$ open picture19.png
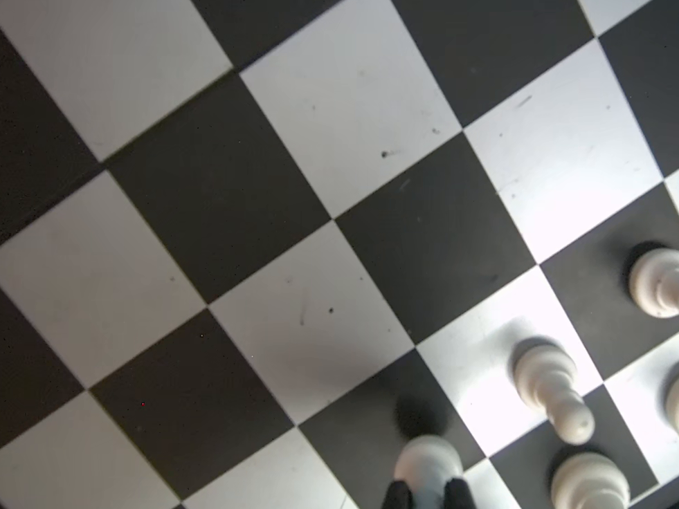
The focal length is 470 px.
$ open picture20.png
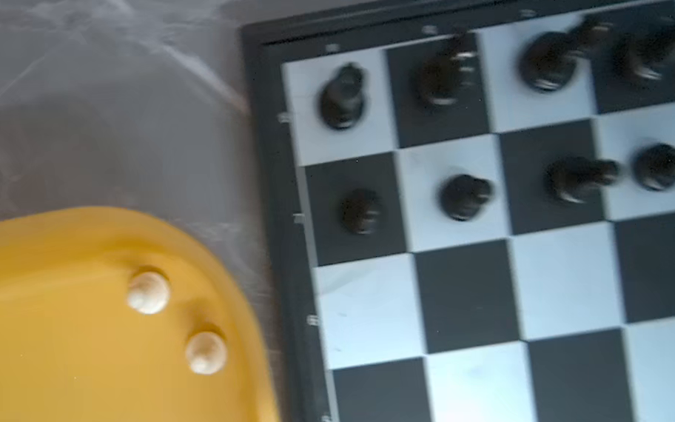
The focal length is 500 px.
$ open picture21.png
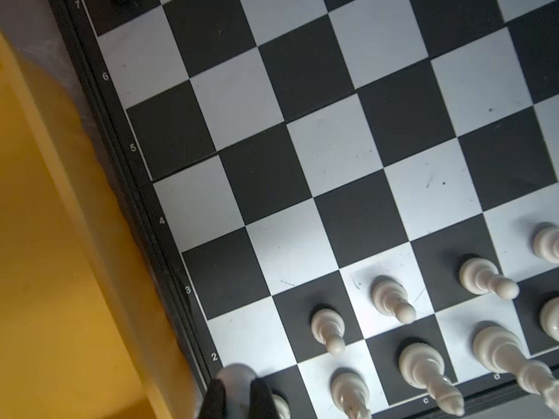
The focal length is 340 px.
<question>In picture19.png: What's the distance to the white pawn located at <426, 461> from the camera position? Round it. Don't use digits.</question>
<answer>Ten centimetres</answer>
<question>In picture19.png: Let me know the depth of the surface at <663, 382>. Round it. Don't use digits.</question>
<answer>Eleven centimetres</answer>
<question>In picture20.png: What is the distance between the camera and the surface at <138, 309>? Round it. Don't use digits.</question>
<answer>Nineteen centimetres</answer>
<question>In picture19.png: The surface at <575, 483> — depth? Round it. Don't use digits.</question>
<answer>Eleven centimetres</answer>
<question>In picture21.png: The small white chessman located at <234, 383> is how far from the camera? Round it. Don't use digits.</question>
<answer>Nine centimetres</answer>
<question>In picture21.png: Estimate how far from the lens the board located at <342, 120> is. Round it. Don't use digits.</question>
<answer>Sixteen centimetres</answer>
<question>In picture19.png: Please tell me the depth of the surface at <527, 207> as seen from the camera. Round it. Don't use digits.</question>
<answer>Ten centimetres</answer>
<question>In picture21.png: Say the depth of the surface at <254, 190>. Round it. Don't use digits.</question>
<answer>Seventeen centimetres</answer>
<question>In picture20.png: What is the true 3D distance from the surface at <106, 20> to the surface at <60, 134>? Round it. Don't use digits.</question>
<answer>Five centimetres</answer>
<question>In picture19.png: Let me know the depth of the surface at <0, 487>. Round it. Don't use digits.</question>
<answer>Fourteen centimetres</answer>
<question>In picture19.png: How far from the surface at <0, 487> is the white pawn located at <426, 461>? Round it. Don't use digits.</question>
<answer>Eleven centimetres</answer>
